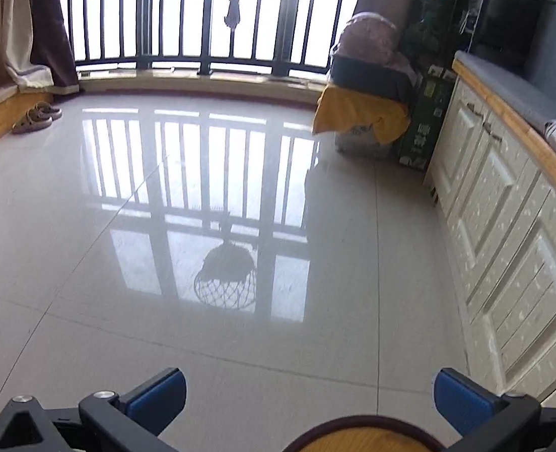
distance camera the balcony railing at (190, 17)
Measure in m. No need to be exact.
1.86 m
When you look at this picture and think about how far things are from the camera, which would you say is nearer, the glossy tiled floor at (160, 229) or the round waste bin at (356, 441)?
The round waste bin
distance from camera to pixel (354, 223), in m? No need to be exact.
1.16 m
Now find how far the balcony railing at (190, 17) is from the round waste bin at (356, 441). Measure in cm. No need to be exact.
214 cm
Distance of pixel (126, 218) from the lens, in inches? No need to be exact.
43 in
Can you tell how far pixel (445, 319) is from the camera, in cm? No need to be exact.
86 cm
